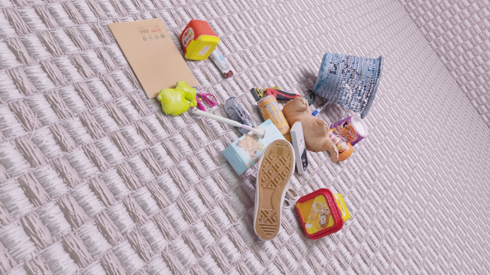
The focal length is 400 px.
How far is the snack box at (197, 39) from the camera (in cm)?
106.0
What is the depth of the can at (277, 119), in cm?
114.0
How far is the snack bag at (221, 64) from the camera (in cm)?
112.4
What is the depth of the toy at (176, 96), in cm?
94.1
